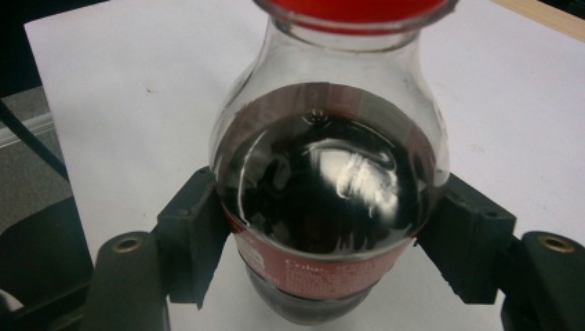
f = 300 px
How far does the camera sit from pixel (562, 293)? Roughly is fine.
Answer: ~5 cm
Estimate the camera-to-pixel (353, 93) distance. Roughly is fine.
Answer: ~6 cm
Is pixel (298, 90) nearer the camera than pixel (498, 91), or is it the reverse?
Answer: pixel (298, 90)
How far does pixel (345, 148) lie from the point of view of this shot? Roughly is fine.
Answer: ~7 cm
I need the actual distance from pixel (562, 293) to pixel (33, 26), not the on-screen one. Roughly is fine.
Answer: ~48 cm
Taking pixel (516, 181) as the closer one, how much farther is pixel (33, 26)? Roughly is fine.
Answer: ~12 cm
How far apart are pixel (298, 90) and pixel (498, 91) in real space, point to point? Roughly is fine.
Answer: ~29 cm
